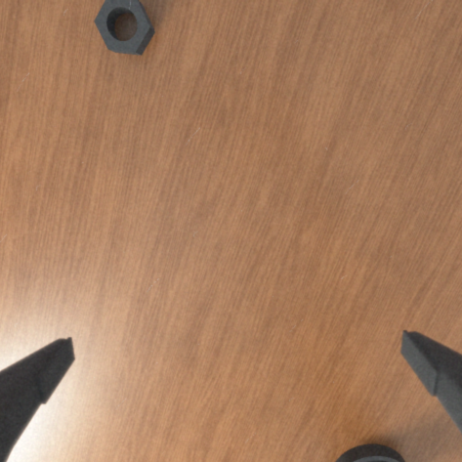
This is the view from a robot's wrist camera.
Gripper needs to face the nut at column 110, row 19. What's the shift across and up/down?
[a] left: 100 millimetres, then down: 136 millimetres
[b] right: 100 millimetres, then down: 136 millimetres
[c] right: 100 millimetres, then up: 136 millimetres
[d] left: 100 millimetres, then up: 136 millimetres
=> [d]
Euclidean distance, fingertips → point column 287, row 122?
[a] 280 millimetres
[b] 90 millimetres
[c] 493 millimetres
[d] 159 millimetres
=> [a]
In its own camera frame, must the tool tip rise or drop to point straight at point column 446, row 78?
[a] down
[b] up
=> [b]
